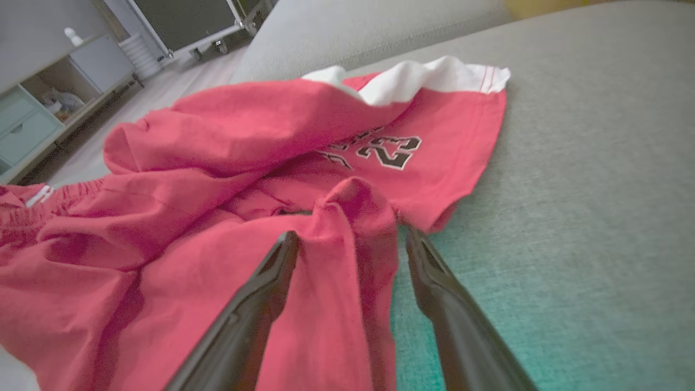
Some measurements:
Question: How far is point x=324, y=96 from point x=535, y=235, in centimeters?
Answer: 12.3 cm

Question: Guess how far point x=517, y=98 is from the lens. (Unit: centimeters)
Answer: 18.7 cm

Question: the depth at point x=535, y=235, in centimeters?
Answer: 12.5 cm

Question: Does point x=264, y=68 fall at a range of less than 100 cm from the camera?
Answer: yes

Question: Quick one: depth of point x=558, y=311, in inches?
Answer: 4.1 in

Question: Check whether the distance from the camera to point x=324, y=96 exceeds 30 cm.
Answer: no

